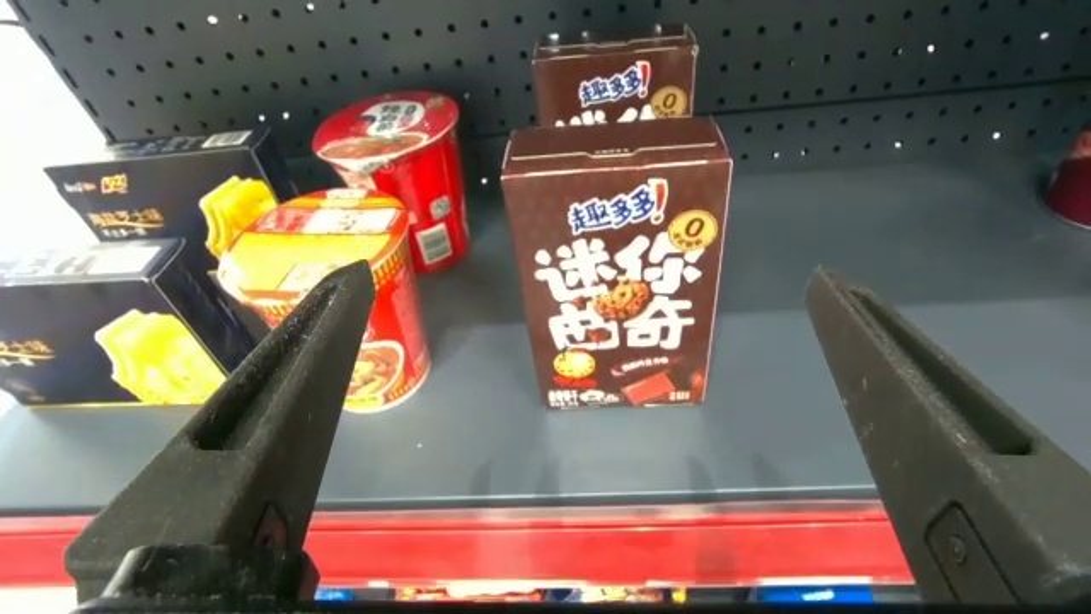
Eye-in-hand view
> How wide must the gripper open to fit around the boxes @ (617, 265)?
8.8 cm.
